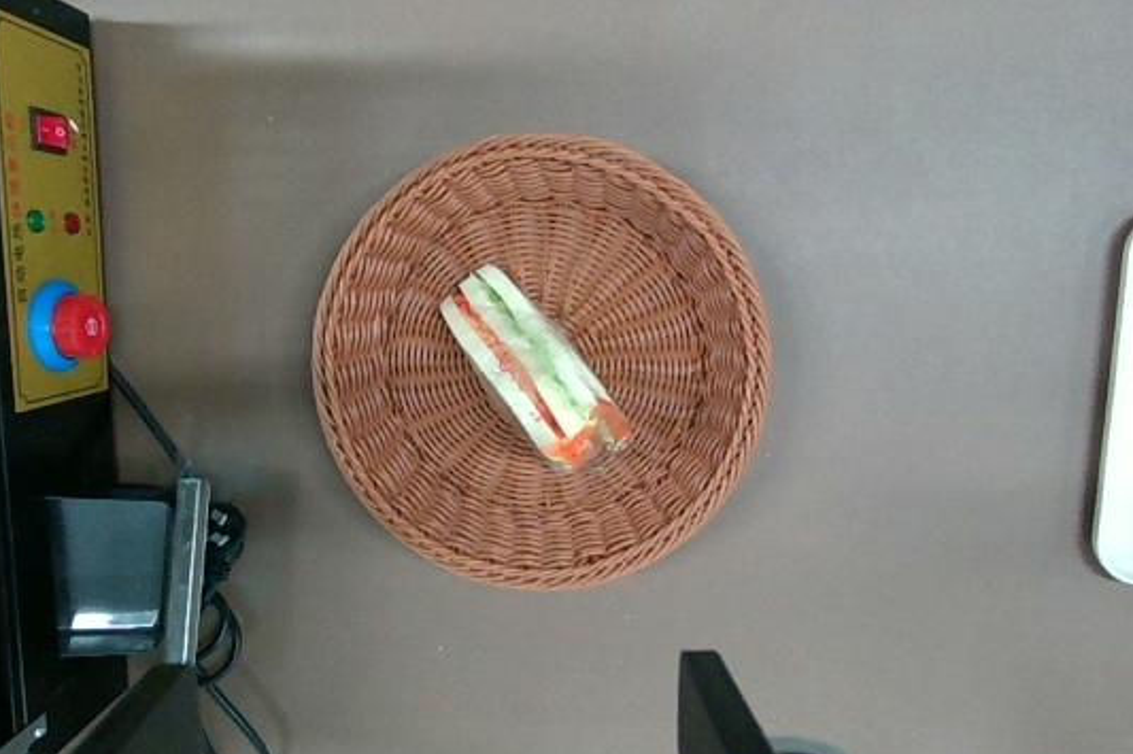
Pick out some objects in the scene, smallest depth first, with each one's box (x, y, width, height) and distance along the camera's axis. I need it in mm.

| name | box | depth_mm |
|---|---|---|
| wrapped sandwich | [440, 265, 193, 204] | 493 |
| round wicker basket | [312, 136, 460, 452] | 559 |

